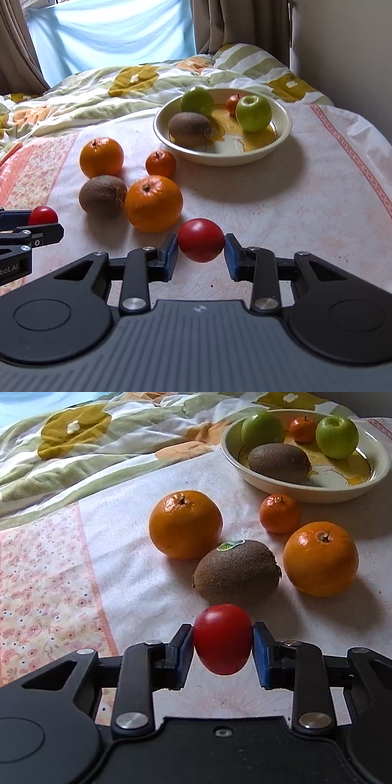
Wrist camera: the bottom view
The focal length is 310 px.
A gripper closing on the small mandarin at (279, 513) needs an opening of about 0.038 meters.
Of the brown kiwi at (237, 570) and the small mandarin at (279, 513), nearest the camera position is the brown kiwi.
In the real scene, the small mandarin at (279, 513) and the brown kiwi at (237, 570) are separated by 0.081 meters, point to point.
